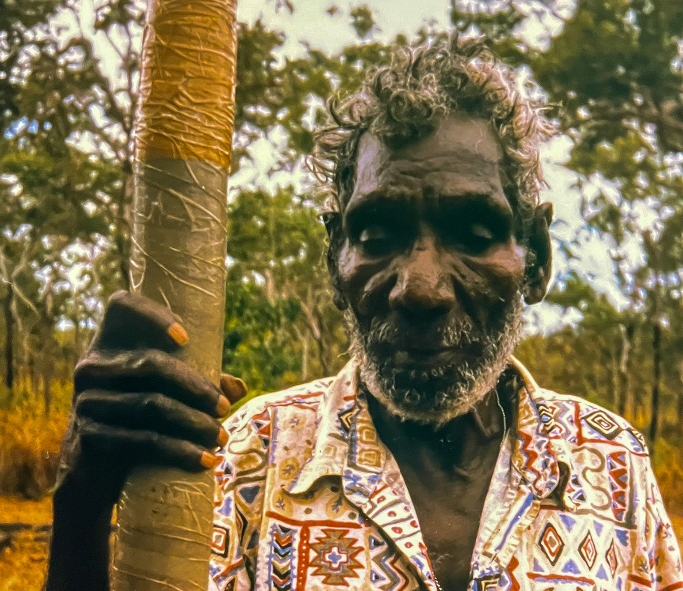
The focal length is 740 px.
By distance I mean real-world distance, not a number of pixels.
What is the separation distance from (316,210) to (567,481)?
0.91 meters

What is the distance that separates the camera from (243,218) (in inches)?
203

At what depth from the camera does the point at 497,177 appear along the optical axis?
4.99 feet

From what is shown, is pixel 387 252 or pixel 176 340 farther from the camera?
pixel 387 252

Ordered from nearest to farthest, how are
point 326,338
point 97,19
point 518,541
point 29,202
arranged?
point 518,541
point 97,19
point 29,202
point 326,338

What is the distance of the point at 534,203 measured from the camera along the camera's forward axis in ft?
5.32

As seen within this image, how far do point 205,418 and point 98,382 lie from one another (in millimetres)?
162

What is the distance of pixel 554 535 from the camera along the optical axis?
1430 mm

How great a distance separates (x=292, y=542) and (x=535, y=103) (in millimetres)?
1103

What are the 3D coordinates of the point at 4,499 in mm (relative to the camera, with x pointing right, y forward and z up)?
(-1774, 3951, -1075)

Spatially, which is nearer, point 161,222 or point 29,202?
point 161,222

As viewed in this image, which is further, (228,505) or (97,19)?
(97,19)

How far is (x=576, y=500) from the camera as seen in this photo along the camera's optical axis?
58.2 inches

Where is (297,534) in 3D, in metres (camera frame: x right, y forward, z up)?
(-0.08, 1.41, -0.46)

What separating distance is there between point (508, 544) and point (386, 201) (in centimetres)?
71

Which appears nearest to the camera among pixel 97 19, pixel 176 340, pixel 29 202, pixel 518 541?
pixel 176 340

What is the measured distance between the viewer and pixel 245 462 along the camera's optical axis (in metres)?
1.50

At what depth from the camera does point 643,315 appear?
9568mm

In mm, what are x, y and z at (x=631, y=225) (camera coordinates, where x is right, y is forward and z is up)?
(2992, 7516, 719)

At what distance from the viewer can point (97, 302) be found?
512cm

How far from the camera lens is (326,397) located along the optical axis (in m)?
1.62

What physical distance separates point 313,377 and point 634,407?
33.8ft

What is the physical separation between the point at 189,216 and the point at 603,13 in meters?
5.66
